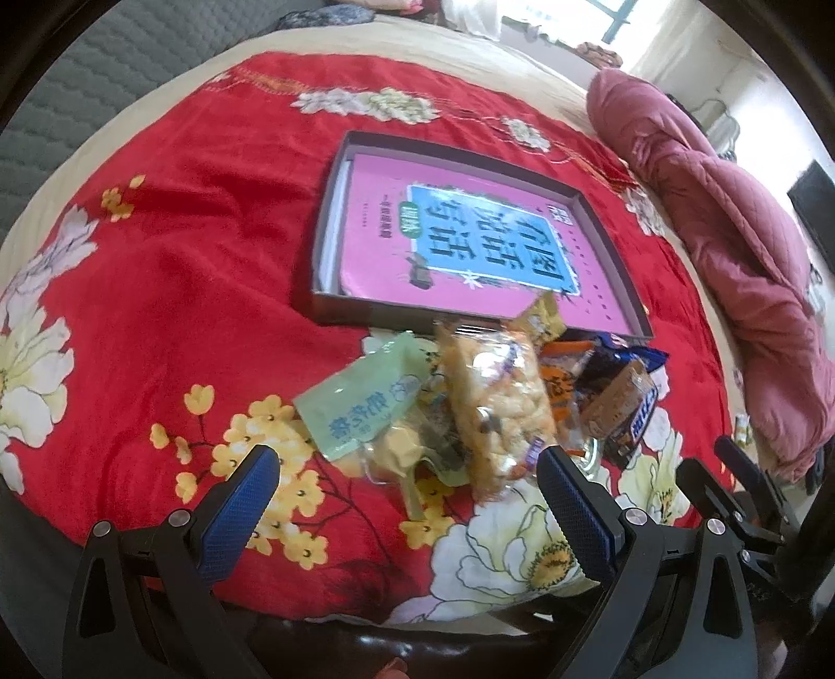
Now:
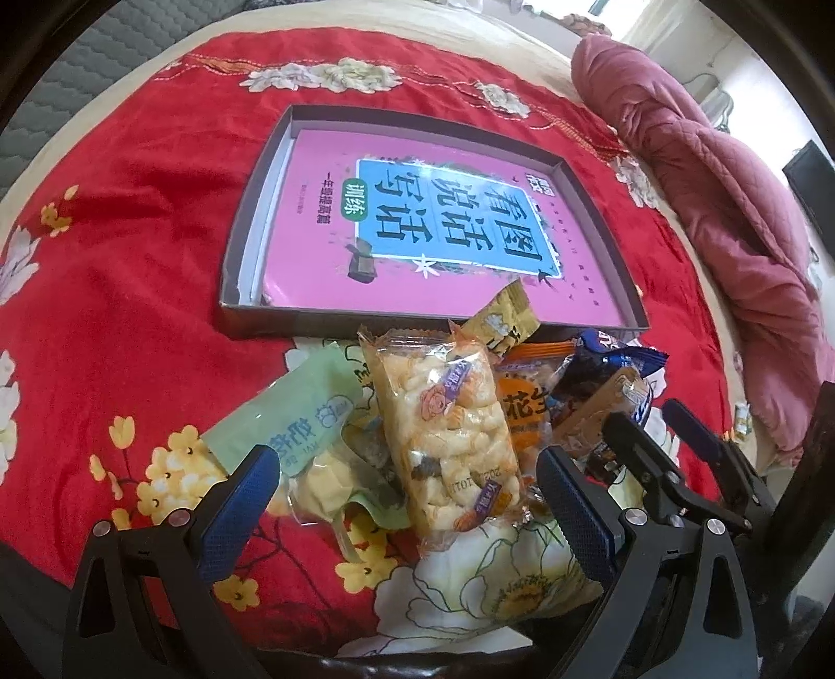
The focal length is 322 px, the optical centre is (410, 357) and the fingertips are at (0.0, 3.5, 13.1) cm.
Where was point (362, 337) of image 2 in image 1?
[437, 323]
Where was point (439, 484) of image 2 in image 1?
[499, 438]
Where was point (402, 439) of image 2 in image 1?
[471, 401]
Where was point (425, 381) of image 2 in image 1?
[489, 356]
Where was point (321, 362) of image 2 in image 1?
[396, 346]
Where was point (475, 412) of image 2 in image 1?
[524, 385]
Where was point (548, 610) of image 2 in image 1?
[570, 585]
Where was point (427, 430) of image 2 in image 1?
[491, 394]
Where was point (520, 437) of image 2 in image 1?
[553, 412]
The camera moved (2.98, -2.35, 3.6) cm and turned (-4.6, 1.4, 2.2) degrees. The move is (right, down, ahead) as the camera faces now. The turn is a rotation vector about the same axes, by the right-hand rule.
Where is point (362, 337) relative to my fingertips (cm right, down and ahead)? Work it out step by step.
Match in image 1: (437, 323)
Lens distortion: small
With the camera's turn undone = (437, 323) rotated by (4.6, -1.4, -2.2) degrees = (428, 296)
Shift in x = 428 - 362 = 66 px
Pixels from centre = 428 - 410 = 18 px
Depth = (focal length * move right - pixels from centre * move ahead) / shift = (322 * 2.98 - 18 * 3.6) / 66 = (959.56 - 64.8) / 66 = 894.76 / 66 = 13.6 cm
Right of the camera = (x - centre x) * depth / focal length = (362 - 410) * 13.6 / 322 = -2.0 cm
Down from the camera = (y - centre y) * depth / focal length = (337 - 357) * 13.6 / 322 = -0.8 cm
From the fingertips = (right, down, depth) - fingertips = (-2.0, -0.8, 13.6) - (0.0, 3.5, 13.1) = (-2.0, -4.3, 0.5) cm
Between the fingers? no
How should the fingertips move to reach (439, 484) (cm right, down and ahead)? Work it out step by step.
Match in image 1: (499, 438)
Lens distortion: small
With the camera's turn undone = (499, 438) rotated by (4.6, -1.4, -2.2) degrees = (492, 407)
Shift in y = 407 - 484 = -77 px
Pixels from centre = 407 - 357 = 50 px
Depth = (focal length * move down - pixels from centre * move ahead) / shift = (322 * (-2.35) - 50 * 3.6) / (-77) = (-756.7 - 180) / (-77) = -936.7 / (-77) = 12.2 cm
Right of the camera ≈ 1.2 cm
Down from the camera ≈ 5.1 cm
From the fingertips = (right, down, depth) - fingertips = (1.2, 5.1, 12.2) - (0.0, 3.5, 13.1) = (1.2, 1.6, -0.9) cm
Between the fingers? maybe
